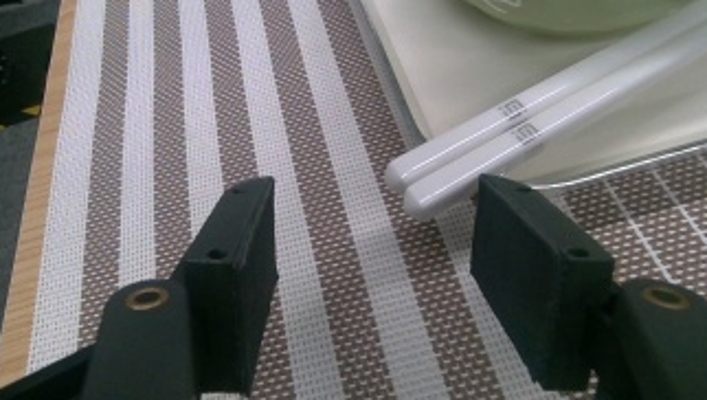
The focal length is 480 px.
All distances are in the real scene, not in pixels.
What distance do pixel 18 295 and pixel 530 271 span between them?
13.9cm

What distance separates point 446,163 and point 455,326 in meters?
0.04

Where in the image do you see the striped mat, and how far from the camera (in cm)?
(192, 89), 16.9 cm

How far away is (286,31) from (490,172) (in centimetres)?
11.2

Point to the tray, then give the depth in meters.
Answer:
[431, 56], 0.157 meters

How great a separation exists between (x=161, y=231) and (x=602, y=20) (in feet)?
0.46

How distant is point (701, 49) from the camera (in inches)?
5.02

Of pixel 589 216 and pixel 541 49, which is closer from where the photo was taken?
pixel 589 216

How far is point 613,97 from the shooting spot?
12.1 centimetres

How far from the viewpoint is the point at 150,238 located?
13.8cm

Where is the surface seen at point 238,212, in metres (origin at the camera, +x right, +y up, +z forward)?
(-0.021, -0.002, 0.084)

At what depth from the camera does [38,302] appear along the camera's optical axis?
0.13 metres

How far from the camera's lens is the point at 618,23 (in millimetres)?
136

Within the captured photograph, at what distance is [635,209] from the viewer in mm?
125

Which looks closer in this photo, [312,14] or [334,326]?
[334,326]

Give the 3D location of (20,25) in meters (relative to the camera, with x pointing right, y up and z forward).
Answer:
(-0.917, 0.481, 1.233)

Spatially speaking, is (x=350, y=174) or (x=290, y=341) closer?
(x=290, y=341)

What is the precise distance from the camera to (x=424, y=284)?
121 mm

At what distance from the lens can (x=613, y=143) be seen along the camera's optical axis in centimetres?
13.3
